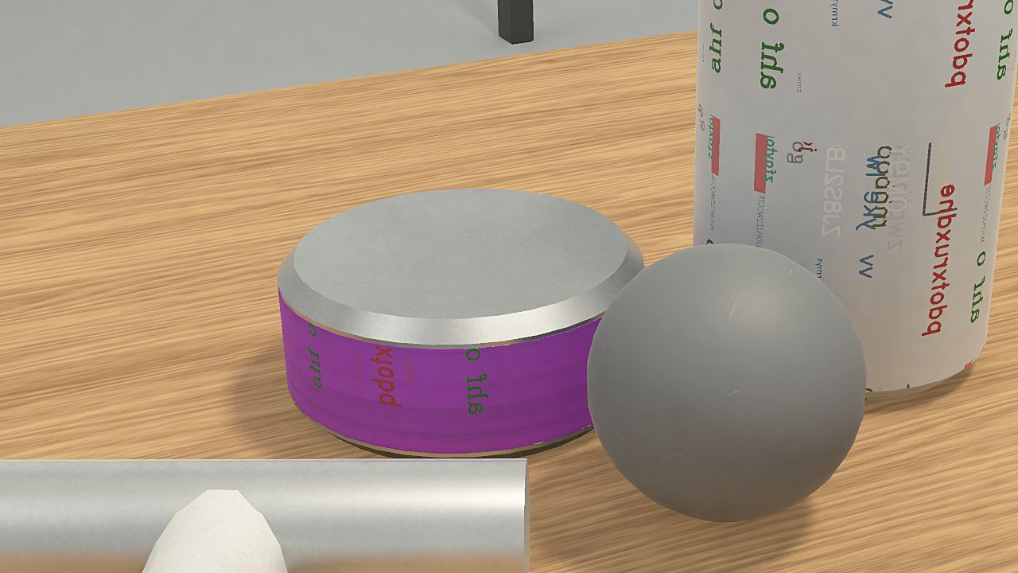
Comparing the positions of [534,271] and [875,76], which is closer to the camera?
[875,76]

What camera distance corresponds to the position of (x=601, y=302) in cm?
32.7

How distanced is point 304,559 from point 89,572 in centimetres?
3.9

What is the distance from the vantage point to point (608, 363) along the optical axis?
0.29 meters

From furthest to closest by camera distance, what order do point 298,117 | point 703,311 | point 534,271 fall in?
point 298,117
point 534,271
point 703,311

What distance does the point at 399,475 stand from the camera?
27.6 cm

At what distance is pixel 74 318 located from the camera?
1.325 ft

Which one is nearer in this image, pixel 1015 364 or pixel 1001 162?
pixel 1001 162

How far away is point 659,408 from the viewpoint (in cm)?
28.0

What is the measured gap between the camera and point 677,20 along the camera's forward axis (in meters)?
3.03

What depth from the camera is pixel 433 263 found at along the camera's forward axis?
343 mm

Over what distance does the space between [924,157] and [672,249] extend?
123 millimetres

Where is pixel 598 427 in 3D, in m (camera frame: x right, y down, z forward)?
(0.018, 0.028, 0.297)

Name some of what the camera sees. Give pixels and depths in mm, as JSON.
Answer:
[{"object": "ball", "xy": [726, 382], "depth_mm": 275}]

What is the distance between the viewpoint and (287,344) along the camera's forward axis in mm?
343

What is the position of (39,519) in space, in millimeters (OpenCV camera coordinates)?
(-85, 42, 274)

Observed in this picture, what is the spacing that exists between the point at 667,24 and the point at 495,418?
275.8 centimetres

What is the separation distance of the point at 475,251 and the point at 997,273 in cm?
15.6
